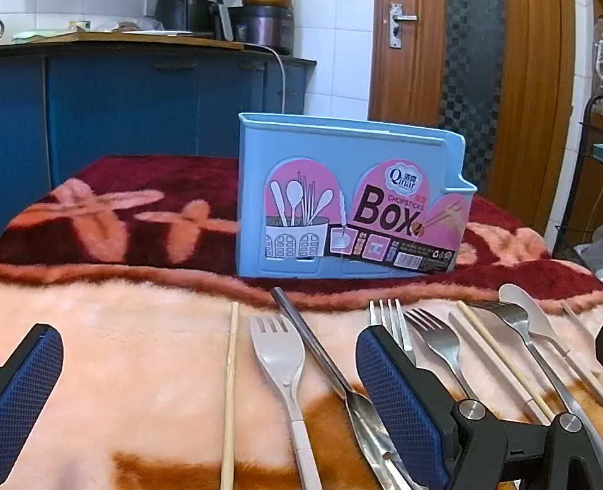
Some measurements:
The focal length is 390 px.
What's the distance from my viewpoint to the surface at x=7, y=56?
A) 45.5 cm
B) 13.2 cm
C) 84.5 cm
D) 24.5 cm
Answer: A)
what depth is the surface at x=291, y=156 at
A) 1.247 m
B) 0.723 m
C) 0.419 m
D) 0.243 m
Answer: D)
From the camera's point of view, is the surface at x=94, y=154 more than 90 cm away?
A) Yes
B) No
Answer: B)
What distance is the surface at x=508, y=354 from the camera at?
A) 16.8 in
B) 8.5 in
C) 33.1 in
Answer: B)
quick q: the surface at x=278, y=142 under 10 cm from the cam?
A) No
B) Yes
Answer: A)
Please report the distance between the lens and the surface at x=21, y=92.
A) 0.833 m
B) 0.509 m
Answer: B)
